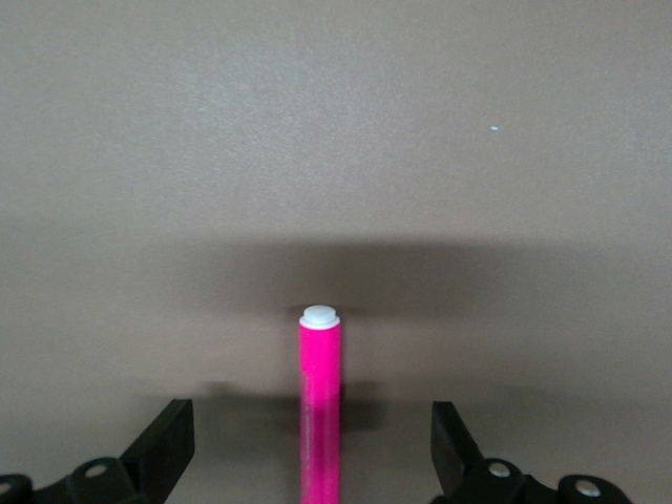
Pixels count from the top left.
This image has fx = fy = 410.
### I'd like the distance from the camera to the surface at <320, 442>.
About 0.159 m

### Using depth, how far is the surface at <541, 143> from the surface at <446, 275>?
About 0.060 m

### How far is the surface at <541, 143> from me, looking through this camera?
About 0.149 m

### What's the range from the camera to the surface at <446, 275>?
About 0.157 m

